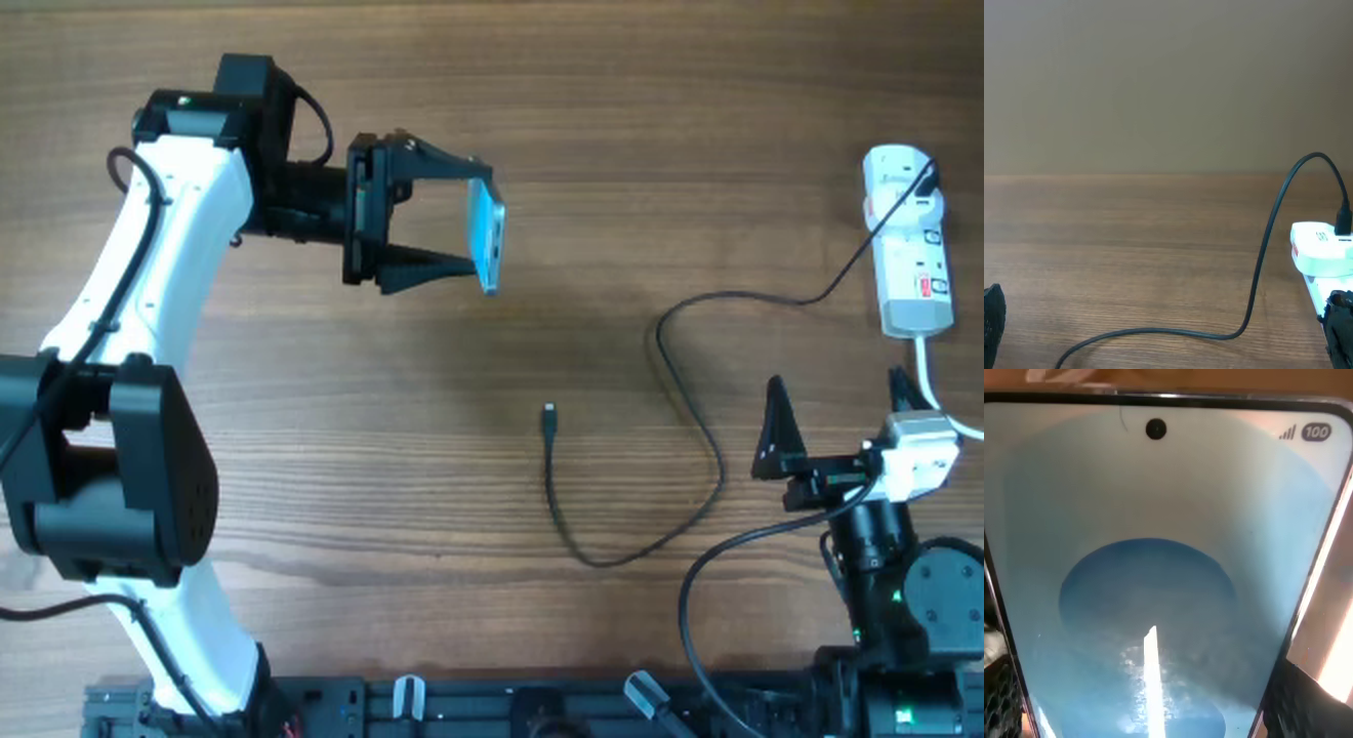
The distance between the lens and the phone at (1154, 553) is 67 mm.
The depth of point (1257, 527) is 65 mm.
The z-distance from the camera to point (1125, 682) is 85 mm.
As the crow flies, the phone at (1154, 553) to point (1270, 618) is 31 mm.
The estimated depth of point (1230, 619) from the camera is 76 mm.
